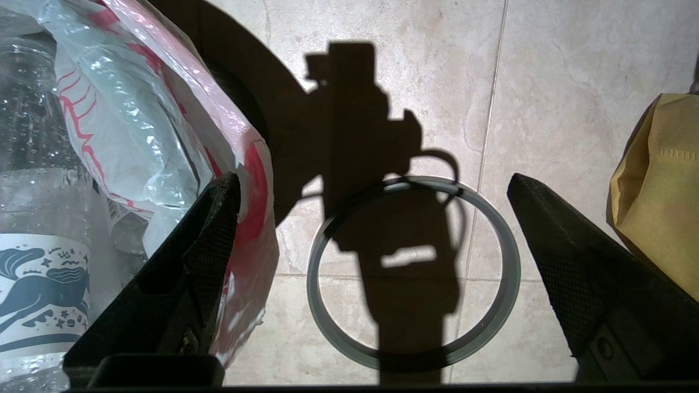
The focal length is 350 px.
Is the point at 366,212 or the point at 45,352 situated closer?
the point at 45,352

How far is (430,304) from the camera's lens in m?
0.441

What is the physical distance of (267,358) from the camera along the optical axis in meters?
0.456

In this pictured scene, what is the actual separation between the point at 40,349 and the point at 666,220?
0.495 m

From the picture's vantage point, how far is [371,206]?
40.1cm

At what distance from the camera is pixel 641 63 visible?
14.31 inches

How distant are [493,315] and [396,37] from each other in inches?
13.72

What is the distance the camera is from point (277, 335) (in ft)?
1.464

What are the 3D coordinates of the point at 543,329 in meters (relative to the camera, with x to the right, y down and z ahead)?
(0.254, 0.176, 0.457)

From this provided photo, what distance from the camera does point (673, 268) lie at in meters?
0.363

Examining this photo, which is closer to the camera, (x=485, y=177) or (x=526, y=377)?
(x=485, y=177)

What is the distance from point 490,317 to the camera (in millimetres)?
442

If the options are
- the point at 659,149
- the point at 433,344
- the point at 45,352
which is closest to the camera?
the point at 45,352

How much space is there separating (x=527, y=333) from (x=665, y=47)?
0.362 metres

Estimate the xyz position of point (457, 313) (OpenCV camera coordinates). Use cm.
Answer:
(13.6, 15.0, 44.6)

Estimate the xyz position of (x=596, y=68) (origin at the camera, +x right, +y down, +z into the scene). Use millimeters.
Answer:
(258, -135, 364)

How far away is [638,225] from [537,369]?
0.236 meters

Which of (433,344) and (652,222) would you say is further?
(433,344)

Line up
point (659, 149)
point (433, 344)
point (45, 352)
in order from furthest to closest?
point (433, 344) → point (659, 149) → point (45, 352)

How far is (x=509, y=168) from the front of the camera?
393mm

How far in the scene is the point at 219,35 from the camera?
0.346m

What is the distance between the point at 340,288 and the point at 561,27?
1.220ft

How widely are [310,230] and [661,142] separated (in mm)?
376
